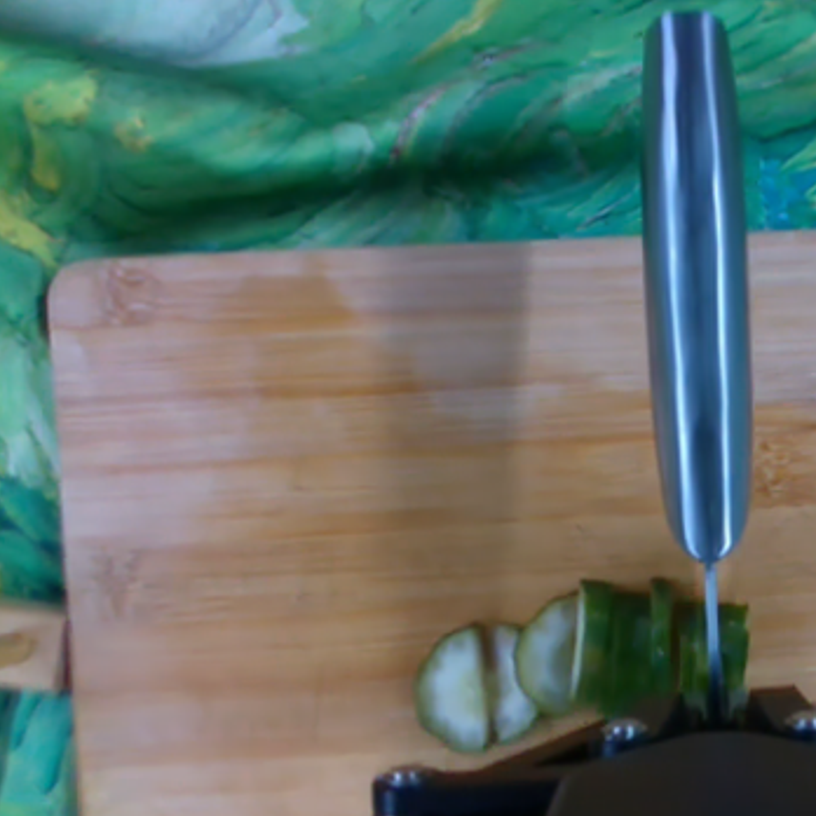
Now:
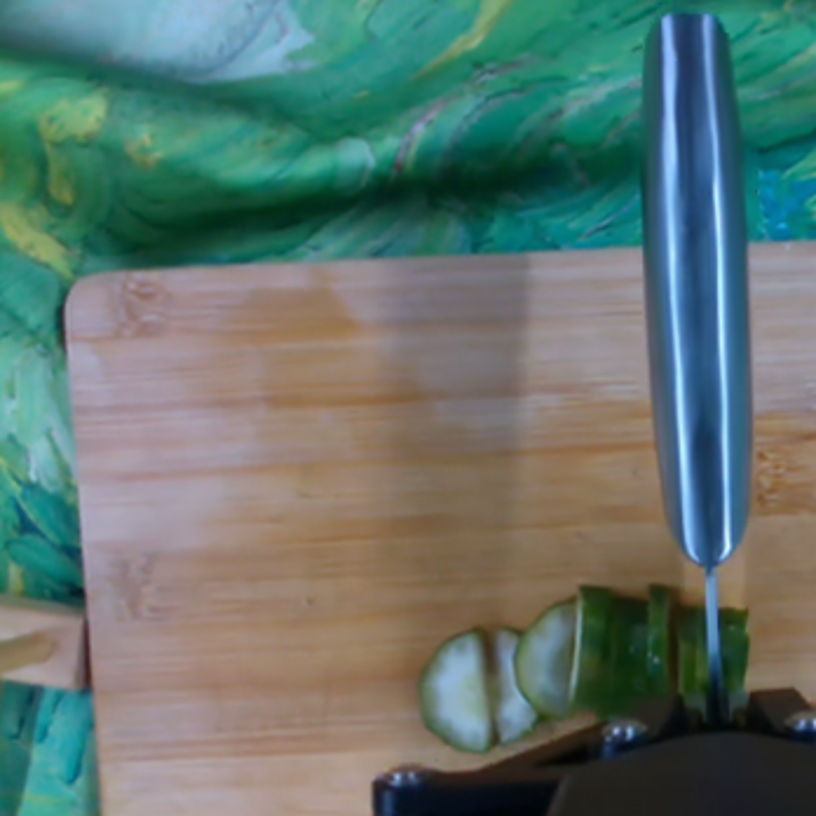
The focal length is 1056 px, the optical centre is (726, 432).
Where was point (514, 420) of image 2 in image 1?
[512, 411]
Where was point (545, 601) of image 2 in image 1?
[545, 595]
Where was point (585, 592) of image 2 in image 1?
[586, 585]
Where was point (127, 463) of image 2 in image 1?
[112, 456]
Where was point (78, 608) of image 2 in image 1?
[59, 607]
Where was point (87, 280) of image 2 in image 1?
[72, 267]
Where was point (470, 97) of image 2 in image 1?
[470, 82]
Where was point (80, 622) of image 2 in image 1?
[62, 621]
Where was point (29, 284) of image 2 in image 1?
[10, 272]
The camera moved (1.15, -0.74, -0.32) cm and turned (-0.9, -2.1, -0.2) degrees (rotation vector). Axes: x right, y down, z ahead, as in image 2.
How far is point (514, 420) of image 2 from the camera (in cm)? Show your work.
Same point in image 1: (512, 411)
Lens distortion: small
Without the rotation = (512, 411) rotated by (0.9, 2.1, 0.2) degrees = (552, 394)
Parallax in x = 552 − 514 = 38 px
Pixels from centre = 552 − 726 = -174 px
Depth = (focal length × move right − pixels from centre × move ahead) ÷ parallax = (1056 × 1.15 − (-174) × (-0.32)) ÷ 38 = (1214.4 − 55.68) ÷ 38 = 1158.72 ÷ 38 = 30.5 cm
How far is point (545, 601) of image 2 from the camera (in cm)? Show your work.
Same point in image 1: (545, 595)
Lens distortion: small
Without the rotation = (545, 595) rotated by (0.9, 2.1, 0.2) degrees = (584, 577)
Parallax in x = 584 − 545 = 39 px
Pixels from centre = 584 − 726 = -142 px
Depth = (focal length × move right − pixels from centre × move ahead) ÷ parallax = (1056 × 1.15 − (-142) × (-0.32)) ÷ 39 = (1214.4 − 45.44) ÷ 39 = 1168.96 ÷ 39 = 30.0 cm
